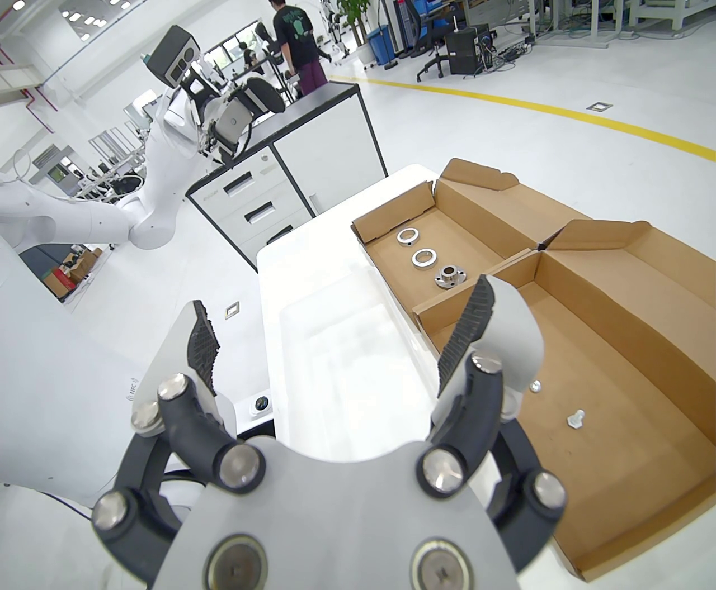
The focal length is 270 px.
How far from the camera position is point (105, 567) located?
109.1cm

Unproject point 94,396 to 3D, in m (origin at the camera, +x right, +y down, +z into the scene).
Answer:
(-0.341, 0.152, 0.356)

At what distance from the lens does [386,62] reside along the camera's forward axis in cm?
435.9

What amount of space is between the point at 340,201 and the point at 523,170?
50.27 inches

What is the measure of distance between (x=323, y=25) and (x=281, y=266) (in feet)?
20.663

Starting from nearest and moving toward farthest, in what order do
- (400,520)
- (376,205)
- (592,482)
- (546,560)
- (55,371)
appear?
(400,520) < (546,560) < (592,482) < (55,371) < (376,205)

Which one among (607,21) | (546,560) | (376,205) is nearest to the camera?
(546,560)

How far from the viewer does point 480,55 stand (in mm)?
2738

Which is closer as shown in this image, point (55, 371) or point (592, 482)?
point (592, 482)

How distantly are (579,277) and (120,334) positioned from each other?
2945 millimetres

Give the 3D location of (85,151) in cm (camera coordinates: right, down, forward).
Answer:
(-481.6, -250.1, 477.3)

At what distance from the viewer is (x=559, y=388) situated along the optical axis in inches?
12.96

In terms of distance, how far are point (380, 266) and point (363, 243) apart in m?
0.098

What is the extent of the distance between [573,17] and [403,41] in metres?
2.423

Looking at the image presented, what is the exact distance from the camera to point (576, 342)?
13.91 inches

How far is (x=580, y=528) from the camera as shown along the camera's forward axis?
24.1 centimetres

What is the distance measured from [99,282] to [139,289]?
1.163m

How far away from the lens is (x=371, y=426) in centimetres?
39.7

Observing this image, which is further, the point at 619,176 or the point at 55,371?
the point at 619,176

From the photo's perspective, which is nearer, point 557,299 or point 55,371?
point 55,371

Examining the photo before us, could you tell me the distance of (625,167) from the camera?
1.302 metres

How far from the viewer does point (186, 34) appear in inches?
12.48

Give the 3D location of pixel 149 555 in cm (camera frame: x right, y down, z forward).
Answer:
(-3.9, 5.4, 5.0)
